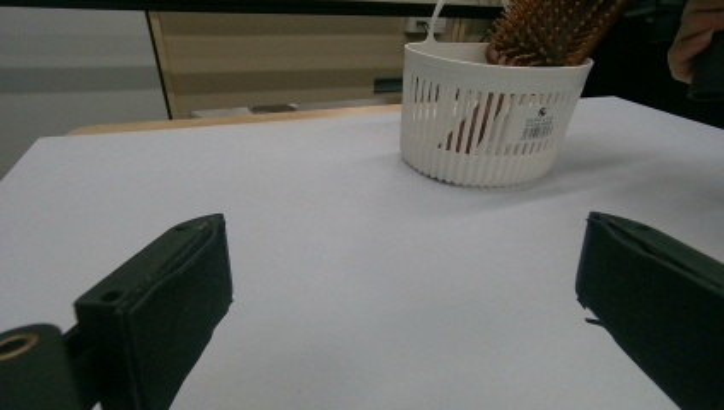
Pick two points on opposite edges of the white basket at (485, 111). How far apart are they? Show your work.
Physical size: about 13.7 cm
Edge pixels: (404, 100), (565, 130)
Size in the image = sqrt((565 - 404)^2 + (130 - 100)^2) = 164 px
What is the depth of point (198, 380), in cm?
15.7
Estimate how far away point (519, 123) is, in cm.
28.3
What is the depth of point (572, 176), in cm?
34.8
